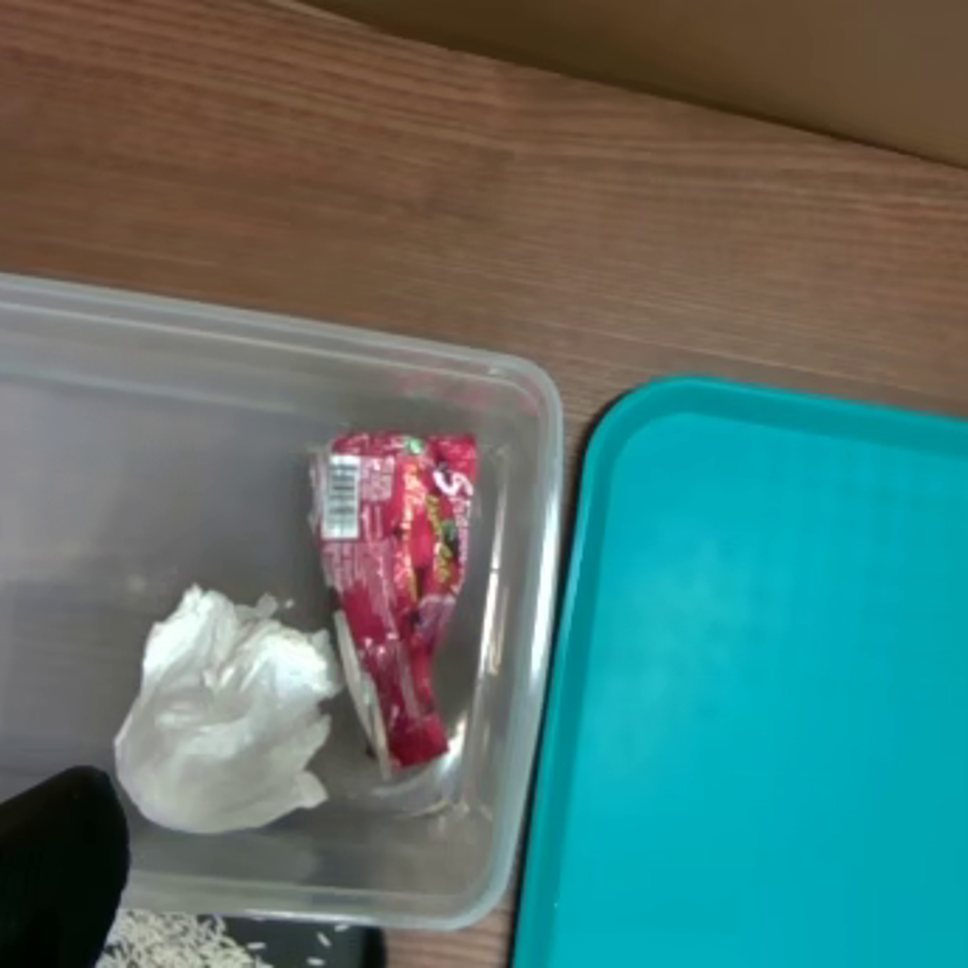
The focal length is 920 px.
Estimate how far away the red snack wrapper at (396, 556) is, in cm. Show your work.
Physical span ≈ 12.9 cm
Edge pixels: (396, 434), (396, 763)
Apparent span = 763 - 434 = 329 px
Distance = focal length × physical span / apparent span = 920 × 12.9 / 329 = 36.1 cm
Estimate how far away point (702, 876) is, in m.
0.397
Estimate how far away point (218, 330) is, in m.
0.302
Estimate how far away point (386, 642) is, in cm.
35.7
